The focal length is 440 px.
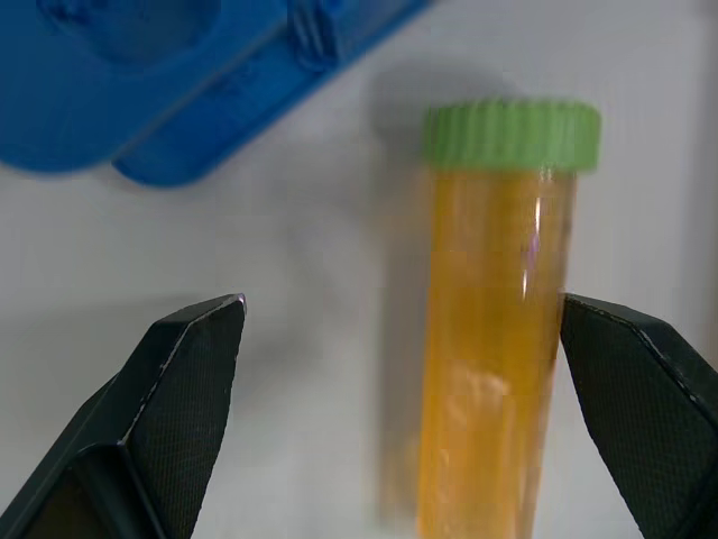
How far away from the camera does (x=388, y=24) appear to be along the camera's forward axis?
0.321ft

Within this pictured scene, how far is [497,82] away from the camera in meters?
0.10

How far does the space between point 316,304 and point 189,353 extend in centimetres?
4.5

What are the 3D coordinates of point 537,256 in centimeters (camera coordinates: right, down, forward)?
(3.5, -0.3, 8.5)

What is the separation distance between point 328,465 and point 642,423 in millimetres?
80

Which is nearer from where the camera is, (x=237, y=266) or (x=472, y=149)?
(x=472, y=149)

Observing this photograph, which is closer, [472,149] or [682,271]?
[472,149]

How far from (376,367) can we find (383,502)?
0.134 ft

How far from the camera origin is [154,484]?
6.1cm

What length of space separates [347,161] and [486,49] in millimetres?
41

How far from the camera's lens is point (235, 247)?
0.11 metres

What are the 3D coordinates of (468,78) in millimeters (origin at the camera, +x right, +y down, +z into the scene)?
(26, -45, 103)

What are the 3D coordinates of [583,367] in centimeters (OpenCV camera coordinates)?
(4.7, 2.0, 9.0)

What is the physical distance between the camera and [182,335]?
7.2 cm

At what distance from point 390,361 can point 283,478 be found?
45 millimetres

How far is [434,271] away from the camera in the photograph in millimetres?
97

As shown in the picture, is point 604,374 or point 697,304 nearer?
point 604,374

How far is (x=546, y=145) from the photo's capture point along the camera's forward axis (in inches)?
3.23

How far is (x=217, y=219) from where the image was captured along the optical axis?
0.358 ft

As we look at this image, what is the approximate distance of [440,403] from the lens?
9.9 cm

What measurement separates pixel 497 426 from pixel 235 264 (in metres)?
0.07
